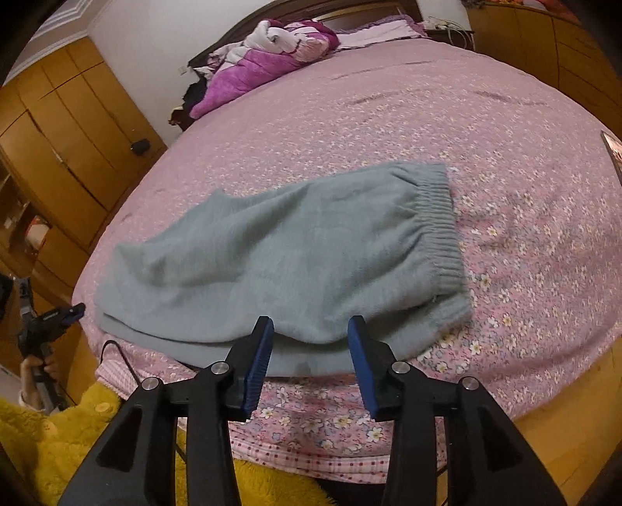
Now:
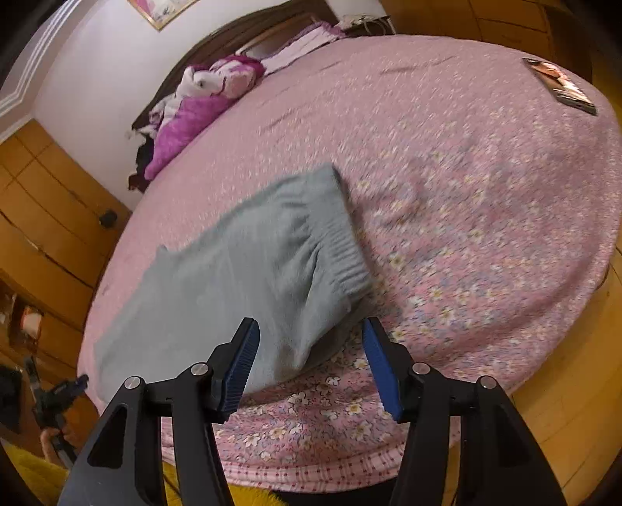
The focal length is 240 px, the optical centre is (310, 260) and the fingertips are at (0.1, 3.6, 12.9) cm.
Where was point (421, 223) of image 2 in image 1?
[505, 254]
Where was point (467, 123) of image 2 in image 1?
[553, 178]
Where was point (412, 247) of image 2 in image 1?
[497, 274]
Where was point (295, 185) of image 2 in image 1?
[407, 165]
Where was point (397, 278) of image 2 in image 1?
[482, 297]
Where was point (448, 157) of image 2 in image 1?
[536, 204]
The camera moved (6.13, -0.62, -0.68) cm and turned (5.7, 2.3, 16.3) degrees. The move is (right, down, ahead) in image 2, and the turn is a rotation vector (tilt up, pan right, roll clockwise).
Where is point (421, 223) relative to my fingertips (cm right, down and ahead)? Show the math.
Match in image 1: (505, 254)
Lens distortion: too large to triangulate
Depth by eye ≈ 14.7 cm
Right of the camera ≈ 7.5 cm
Down from the camera ≈ -2.5 cm
From the fingertips = (right, down, depth) − fingertips = (7.5, -2.5, 14.7) − (0.1, 3.6, 12.9) = (7.4, -6.1, 1.8) cm
Is that point where the fingertips would close? no
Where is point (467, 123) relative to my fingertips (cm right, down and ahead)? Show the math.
Match in image 1: (553, 178)
Lens distortion: too large to triangulate
Depth by eye ≈ 15.9 cm
Right of the camera ≈ 14.6 cm
Down from the camera ≈ -12.7 cm
From the fingertips = (right, down, depth) − fingertips = (14.6, -12.7, 15.9) − (0.1, 3.6, 12.9) = (14.5, -16.3, 3.0) cm
Is that point where the fingertips would close? no
